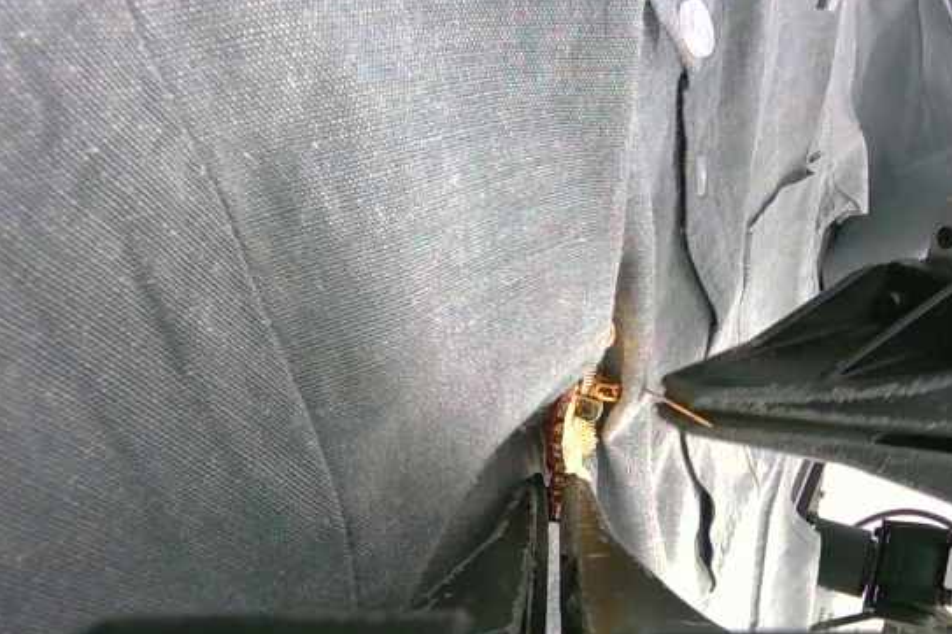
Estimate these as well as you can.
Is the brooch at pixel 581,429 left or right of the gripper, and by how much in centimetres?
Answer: right by 0.5 centimetres
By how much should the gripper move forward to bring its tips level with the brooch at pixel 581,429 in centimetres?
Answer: 0.6 centimetres
